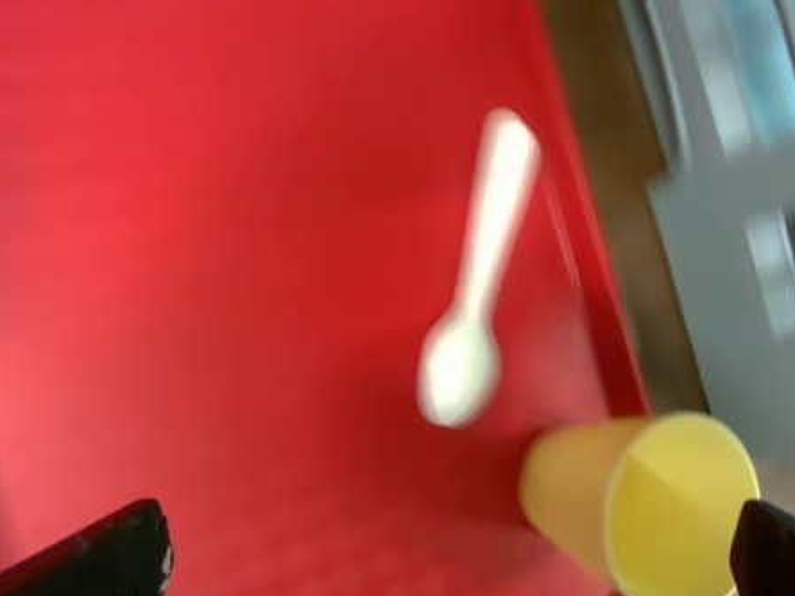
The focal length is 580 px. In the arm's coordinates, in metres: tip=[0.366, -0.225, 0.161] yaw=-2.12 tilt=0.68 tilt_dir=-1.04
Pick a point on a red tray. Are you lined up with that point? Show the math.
Red tray: at (181, 167)
Where the gripper would land, going straight down: (314, 449)
Error right in the image: about -0.060 m
Error up in the image: about 0.118 m
Image right, in the arm's axes = (cos(yaw), sin(yaw)) = (cos(-2.12), sin(-2.12)) = (-0.522, -0.853)
Image up, in the arm's axes = (-sin(yaw), cos(yaw)) = (0.853, -0.522)
Move = error right * image right + error up * image up = -0.060 * (-0.522, -0.853) + 0.118 * (0.853, -0.522) = (0.132, -0.010) m
Goal = tip + move = (0.366, -0.225) + (0.132, -0.010) = (0.498, -0.235) m
Length of the move = sqrt(0.132^2 + (-0.010)^2) = 0.132 m
Lined up (within 0.02 m)? 0.132 >= 0.02, so no
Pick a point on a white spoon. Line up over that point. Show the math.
White spoon: at (461, 351)
Where the gripper would land, going straight down: (314, 449)
Error right in the image: about 0.066 m
Error up in the image: about 0.045 m
Image right, in the arm's axes = (cos(yaw), sin(yaw)) = (cos(-2.12), sin(-2.12)) = (-0.522, -0.853)
Image up, in the arm's axes = (-sin(yaw), cos(yaw)) = (0.853, -0.522)
Move = error right * image right + error up * image up = 0.066 * (-0.522, -0.853) + 0.045 * (0.853, -0.522) = (0.004, -0.080) m
Goal = tip + move = (0.366, -0.225) + (0.004, -0.080) = (0.370, -0.305) m
Length of the move = sqrt(0.004^2 + (-0.080)^2) = 0.080 m
Lined up to begin with (within 0.02 m)? 0.080 >= 0.02, so no
